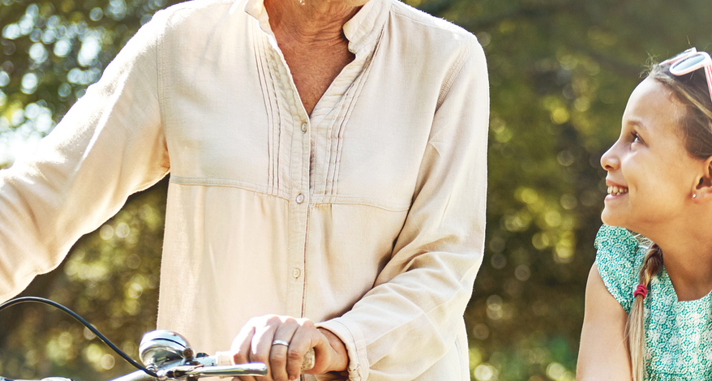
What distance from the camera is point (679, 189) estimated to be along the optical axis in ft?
9.43

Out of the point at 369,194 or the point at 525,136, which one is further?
the point at 525,136

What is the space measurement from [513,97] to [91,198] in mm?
10333

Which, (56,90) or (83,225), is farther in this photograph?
(56,90)

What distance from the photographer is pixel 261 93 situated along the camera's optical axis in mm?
2582

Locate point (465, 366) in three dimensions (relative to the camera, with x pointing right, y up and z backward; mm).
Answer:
(197, -315, -2603)

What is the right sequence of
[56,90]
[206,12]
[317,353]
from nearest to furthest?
[317,353] → [206,12] → [56,90]

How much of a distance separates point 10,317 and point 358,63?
711 centimetres

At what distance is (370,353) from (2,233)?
0.69m

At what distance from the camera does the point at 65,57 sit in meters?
9.61

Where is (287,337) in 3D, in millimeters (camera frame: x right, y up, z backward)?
(-98, -216, -2168)

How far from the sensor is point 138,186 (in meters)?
2.69

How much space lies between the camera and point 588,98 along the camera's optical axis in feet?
45.2

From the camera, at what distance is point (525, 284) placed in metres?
17.6

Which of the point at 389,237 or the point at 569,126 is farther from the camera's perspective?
the point at 569,126

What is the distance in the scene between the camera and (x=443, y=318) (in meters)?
2.44

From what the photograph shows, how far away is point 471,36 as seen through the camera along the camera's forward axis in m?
2.67

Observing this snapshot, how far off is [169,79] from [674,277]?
1.12 m

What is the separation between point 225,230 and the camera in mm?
2469

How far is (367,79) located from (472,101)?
205mm

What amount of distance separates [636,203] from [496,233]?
14139mm

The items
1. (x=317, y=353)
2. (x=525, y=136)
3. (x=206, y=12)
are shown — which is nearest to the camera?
(x=317, y=353)

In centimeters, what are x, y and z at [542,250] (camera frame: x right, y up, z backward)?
(226, -74, -1741)
